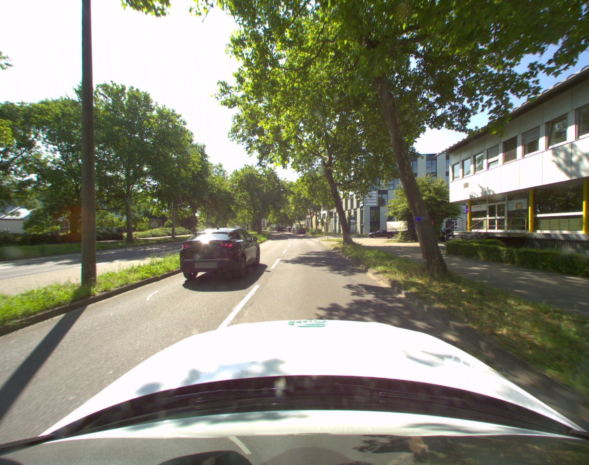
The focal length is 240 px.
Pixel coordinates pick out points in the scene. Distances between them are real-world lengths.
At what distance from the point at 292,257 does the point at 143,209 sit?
40195 millimetres

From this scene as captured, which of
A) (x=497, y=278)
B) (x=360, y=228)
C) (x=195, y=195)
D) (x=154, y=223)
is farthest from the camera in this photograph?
(x=154, y=223)

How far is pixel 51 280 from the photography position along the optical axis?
28.5 feet

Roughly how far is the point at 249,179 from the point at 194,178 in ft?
33.8

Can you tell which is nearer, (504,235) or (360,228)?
(504,235)

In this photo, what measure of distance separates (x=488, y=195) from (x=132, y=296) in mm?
22323

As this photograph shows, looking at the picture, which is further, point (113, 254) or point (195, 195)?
point (195, 195)

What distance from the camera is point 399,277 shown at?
264 inches

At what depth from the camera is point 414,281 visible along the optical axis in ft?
20.0

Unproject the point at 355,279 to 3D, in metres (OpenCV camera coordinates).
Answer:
(1.88, 1.42, 7.36)

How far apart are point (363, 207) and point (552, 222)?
43.3 meters

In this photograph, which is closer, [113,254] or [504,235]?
[504,235]

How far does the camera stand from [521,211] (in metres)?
15.4

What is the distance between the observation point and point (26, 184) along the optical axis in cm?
3189

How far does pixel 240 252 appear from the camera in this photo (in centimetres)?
756

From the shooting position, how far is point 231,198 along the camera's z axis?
177 ft

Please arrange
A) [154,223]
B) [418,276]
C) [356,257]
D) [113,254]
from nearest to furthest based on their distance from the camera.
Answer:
[418,276] < [356,257] < [113,254] < [154,223]

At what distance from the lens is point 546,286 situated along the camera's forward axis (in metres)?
6.10

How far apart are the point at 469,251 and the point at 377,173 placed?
34.3ft

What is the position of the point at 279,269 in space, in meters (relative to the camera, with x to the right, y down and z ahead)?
(-0.59, 1.43, 9.49)

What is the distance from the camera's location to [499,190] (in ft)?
53.3

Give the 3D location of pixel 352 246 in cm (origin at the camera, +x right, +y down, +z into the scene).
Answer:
(436, 106, 1803)

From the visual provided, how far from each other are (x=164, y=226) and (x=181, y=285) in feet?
223
